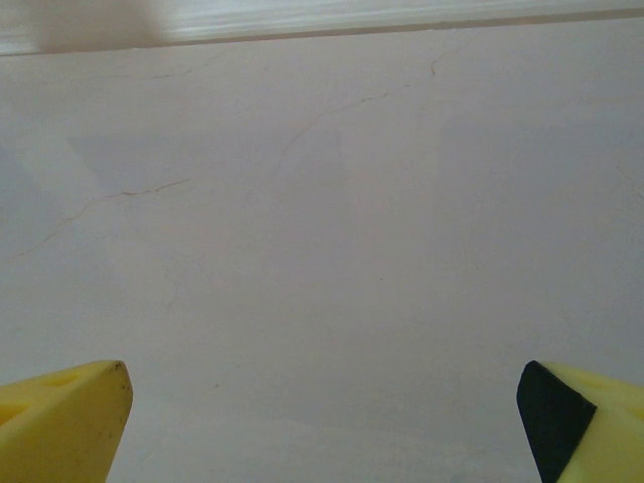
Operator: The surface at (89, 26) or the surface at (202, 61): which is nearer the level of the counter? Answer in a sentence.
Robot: The surface at (202, 61) is lower.
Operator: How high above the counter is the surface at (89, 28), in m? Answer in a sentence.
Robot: It's 0.018 m up.
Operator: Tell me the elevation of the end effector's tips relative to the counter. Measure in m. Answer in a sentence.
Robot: I'd estimate 0.076 m.
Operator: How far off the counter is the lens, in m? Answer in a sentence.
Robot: It's 0.169 m up.
